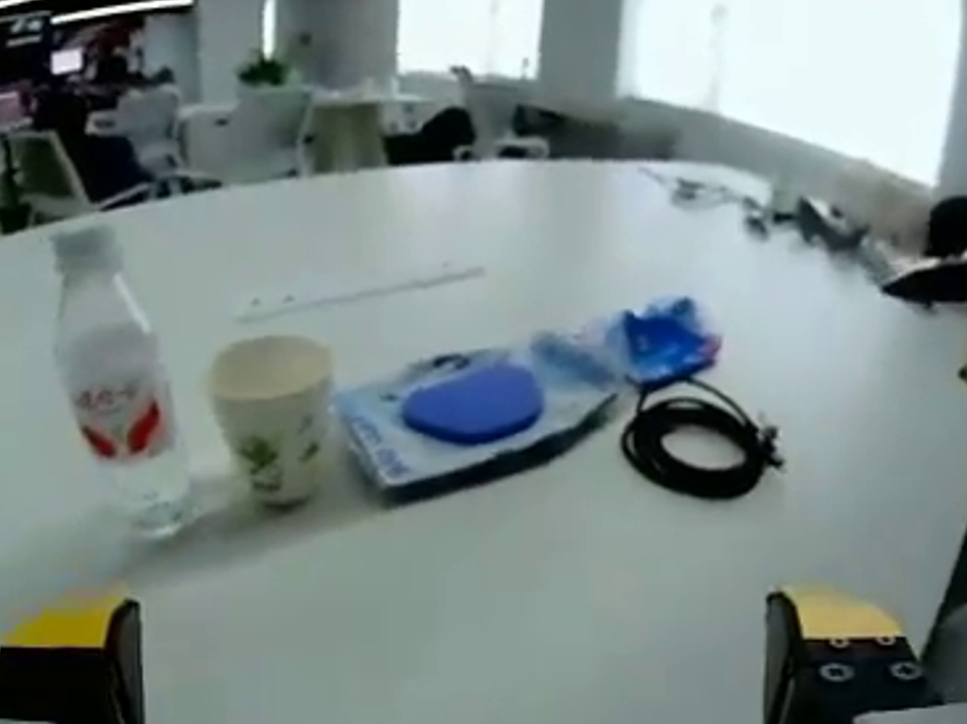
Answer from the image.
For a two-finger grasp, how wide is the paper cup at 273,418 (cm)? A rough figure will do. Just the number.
6

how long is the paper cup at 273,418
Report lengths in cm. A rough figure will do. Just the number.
10

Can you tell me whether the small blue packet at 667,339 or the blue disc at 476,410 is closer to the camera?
blue disc

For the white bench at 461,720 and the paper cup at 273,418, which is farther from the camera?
paper cup

